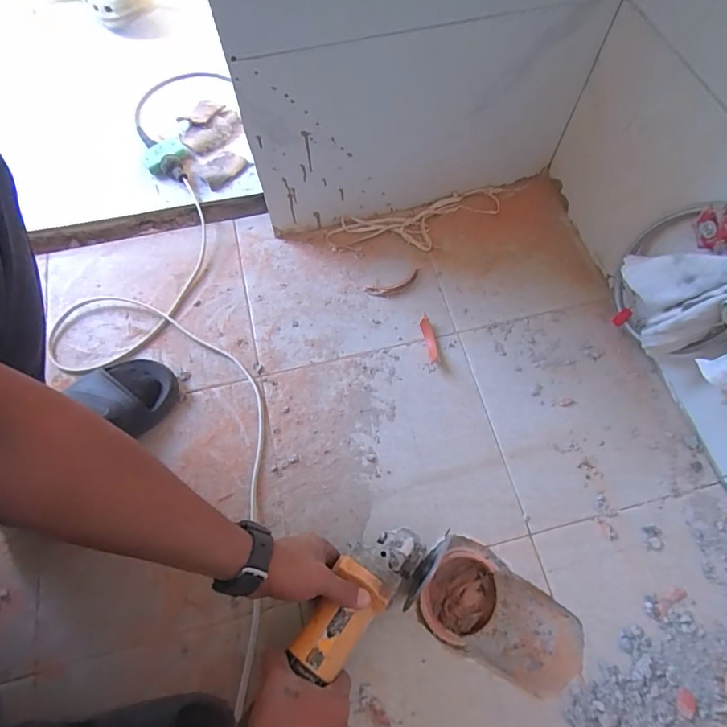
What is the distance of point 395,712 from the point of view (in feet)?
1.61

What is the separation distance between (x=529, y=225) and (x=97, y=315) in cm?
73.5

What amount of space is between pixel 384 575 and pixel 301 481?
177 millimetres

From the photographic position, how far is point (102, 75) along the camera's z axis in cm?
122.3

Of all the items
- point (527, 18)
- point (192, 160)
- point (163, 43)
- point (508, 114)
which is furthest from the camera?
point (163, 43)

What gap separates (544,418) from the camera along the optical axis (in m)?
0.63

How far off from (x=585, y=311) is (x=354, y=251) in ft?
1.28

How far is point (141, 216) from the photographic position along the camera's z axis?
79.8 centimetres

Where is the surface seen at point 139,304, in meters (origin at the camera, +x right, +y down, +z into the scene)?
(-0.353, -0.093, 0.723)

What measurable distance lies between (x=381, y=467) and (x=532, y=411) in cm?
23.4

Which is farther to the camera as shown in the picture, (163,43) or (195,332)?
(163,43)

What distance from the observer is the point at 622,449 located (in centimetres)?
61.5

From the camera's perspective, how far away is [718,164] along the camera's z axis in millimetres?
546

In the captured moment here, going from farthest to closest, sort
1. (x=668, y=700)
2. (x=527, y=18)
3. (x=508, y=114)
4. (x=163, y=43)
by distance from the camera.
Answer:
(x=163, y=43) → (x=508, y=114) → (x=527, y=18) → (x=668, y=700)

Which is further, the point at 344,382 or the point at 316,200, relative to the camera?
the point at 316,200

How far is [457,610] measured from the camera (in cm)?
58.5

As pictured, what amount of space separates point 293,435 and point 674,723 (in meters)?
0.56

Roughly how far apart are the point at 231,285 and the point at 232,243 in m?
0.09

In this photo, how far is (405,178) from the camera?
752mm

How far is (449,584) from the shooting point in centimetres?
59.9

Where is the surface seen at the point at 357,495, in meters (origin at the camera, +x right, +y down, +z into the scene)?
(-0.008, 0.176, 0.590)

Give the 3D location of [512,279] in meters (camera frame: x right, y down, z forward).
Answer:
(0.248, -0.139, 0.743)

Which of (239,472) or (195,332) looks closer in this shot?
(239,472)
